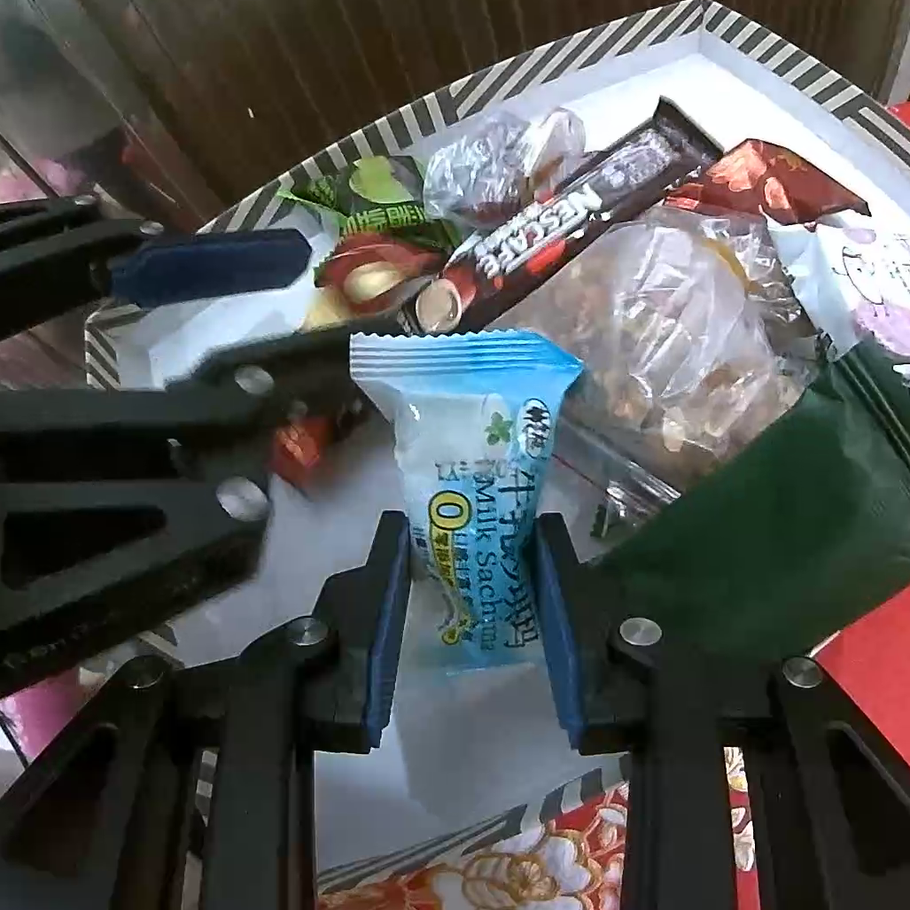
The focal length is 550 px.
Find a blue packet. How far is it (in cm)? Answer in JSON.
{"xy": [476, 478], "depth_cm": 10.5}
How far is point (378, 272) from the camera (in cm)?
16.3
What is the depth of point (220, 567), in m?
0.07
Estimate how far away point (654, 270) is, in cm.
11.6
